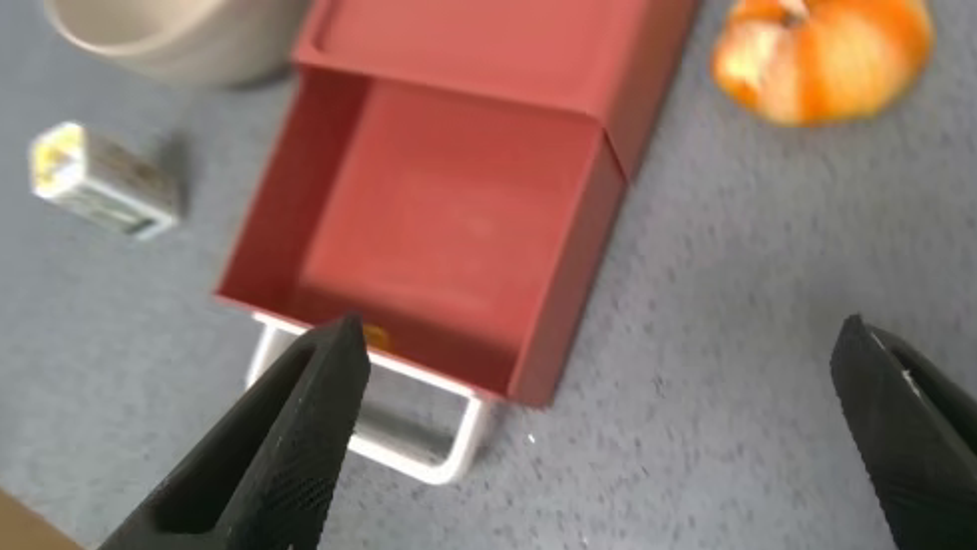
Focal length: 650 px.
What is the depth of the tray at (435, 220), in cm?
38.7
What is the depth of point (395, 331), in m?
0.398
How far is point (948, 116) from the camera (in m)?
0.328
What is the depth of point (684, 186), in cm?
36.4
